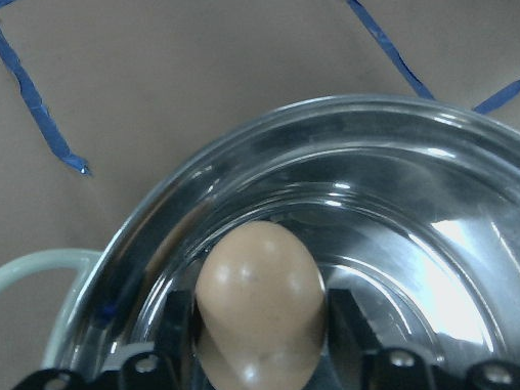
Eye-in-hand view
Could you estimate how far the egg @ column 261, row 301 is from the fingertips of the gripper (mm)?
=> 25 mm
